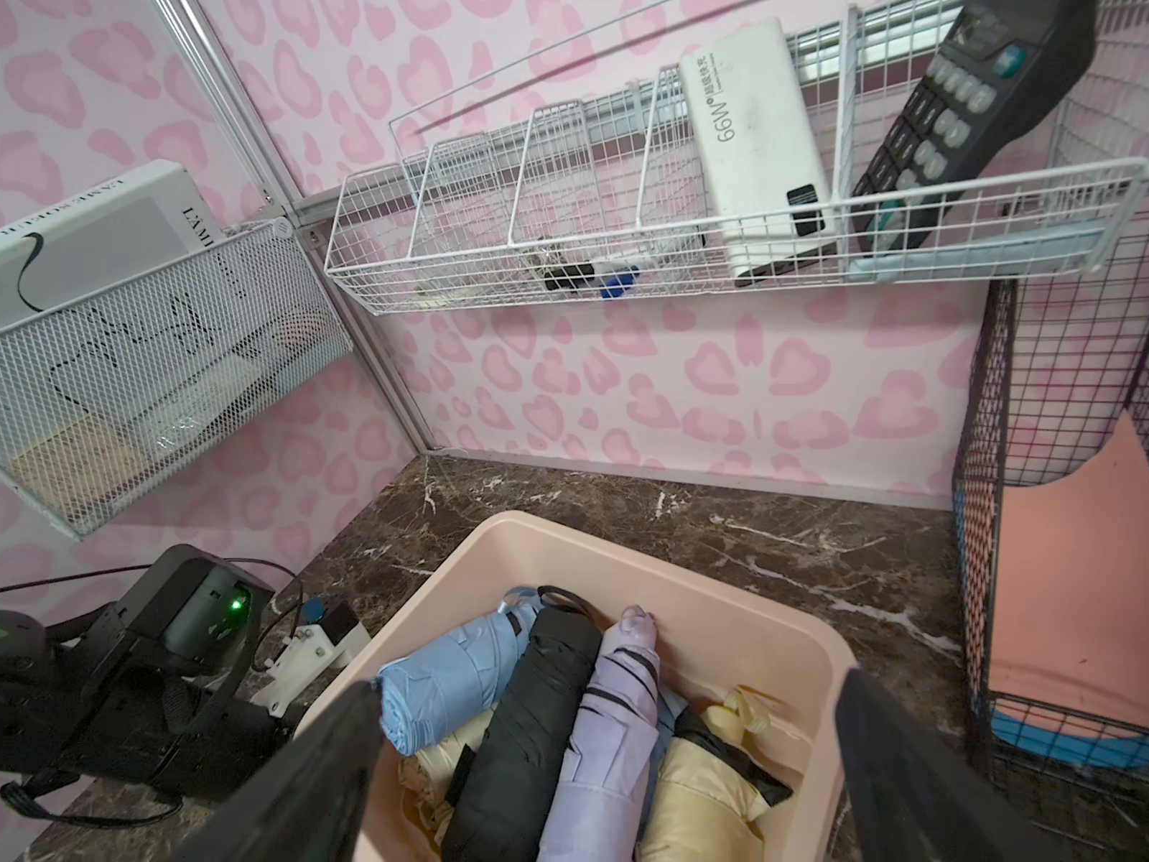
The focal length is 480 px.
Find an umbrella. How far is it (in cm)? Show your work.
Location: (600, 791)
Edge pixels: (573, 729), (651, 752)
Apparent size = √((651 − 573)² + (752 − 729)²) = 81 px
True size ≈ 5.1 cm
Depth = focal length × true size / apparent size = 480 × 5.1 / 81 = 30.2 cm
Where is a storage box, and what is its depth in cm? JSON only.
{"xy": [735, 638], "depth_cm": 30.7}
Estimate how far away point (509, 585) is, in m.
0.428
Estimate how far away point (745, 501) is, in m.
0.546
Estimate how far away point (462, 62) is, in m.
0.474
